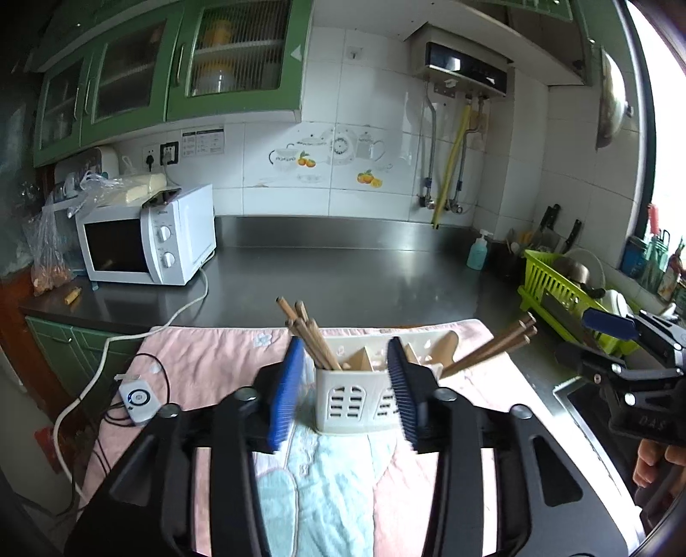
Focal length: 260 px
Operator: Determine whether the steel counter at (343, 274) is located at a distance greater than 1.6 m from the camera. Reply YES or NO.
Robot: NO
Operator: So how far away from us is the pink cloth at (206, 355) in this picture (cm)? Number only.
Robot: 43.6
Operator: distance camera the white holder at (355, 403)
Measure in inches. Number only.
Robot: 11.8
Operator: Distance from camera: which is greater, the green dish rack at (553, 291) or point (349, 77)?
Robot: point (349, 77)
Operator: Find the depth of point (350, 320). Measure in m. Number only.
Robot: 0.612
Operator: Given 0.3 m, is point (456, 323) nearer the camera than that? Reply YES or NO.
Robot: NO
